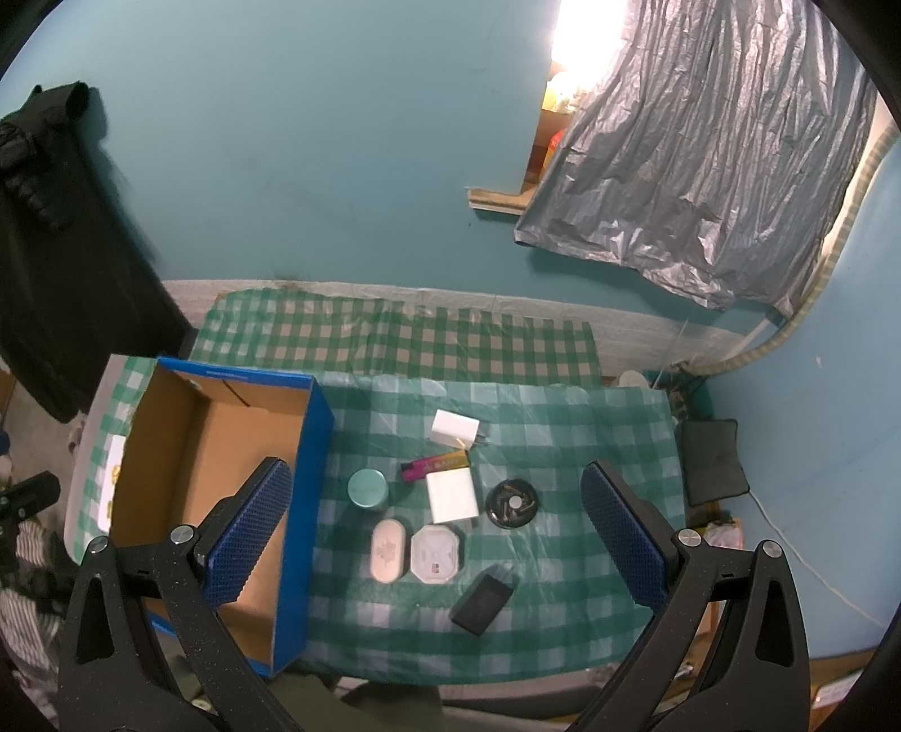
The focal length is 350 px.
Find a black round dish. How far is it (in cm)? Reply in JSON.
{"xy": [510, 503], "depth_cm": 36.3}
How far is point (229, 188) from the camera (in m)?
0.627
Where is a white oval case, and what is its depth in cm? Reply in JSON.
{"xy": [388, 549], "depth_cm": 33.2}
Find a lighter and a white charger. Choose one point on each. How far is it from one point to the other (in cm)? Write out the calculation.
Lighter: pixel (437, 468), depth ≈ 39.7 cm
White charger: pixel (454, 427), depth ≈ 38.8 cm
Gap in the image plane ≈ 5.6 cm
Depth gap = 39.7 - 38.8 = 0.9 cm
Total distance = √(gap in the image plane² + depth gap²) = √(5.6² + 0.9²) = 5.7 cm
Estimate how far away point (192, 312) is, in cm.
105.6
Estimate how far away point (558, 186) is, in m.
0.553
